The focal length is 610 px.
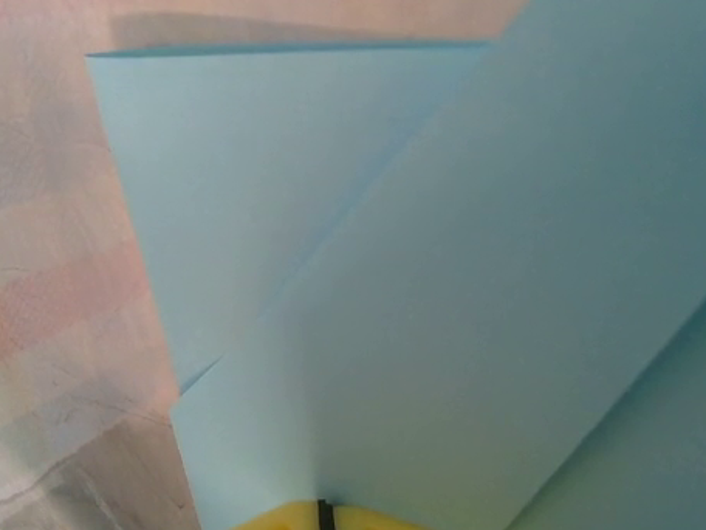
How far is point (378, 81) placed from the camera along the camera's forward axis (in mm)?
57

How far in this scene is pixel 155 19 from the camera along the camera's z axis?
74mm

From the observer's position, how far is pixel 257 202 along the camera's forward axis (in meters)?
0.07

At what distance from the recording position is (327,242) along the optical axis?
0.07 metres

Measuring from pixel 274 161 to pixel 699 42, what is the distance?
0.04 m

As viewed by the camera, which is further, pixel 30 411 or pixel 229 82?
pixel 30 411

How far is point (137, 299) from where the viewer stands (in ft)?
0.34

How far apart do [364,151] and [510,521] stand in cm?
4.4

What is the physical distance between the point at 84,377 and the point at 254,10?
102 millimetres

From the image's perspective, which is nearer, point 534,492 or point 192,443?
point 534,492

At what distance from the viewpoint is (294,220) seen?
0.07 m

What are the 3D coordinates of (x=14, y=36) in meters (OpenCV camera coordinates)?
(-0.054, -0.037, 0.097)

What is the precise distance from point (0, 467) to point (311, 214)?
0.764ft

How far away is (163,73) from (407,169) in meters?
0.04

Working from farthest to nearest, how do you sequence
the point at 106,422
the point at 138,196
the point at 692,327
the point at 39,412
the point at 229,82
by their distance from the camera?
1. the point at 39,412
2. the point at 106,422
3. the point at 138,196
4. the point at 229,82
5. the point at 692,327

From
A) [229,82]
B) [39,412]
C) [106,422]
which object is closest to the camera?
[229,82]

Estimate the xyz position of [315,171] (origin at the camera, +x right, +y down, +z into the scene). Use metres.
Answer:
(-0.004, -0.010, 0.066)

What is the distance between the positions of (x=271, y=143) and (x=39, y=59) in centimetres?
5.1

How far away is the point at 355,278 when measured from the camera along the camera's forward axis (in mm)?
69

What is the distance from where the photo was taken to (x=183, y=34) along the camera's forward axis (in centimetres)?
7.2

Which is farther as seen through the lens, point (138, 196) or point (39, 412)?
point (39, 412)

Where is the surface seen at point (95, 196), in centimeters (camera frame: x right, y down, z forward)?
(-4.3, -1.1, 10.0)

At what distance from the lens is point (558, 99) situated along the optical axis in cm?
4.8
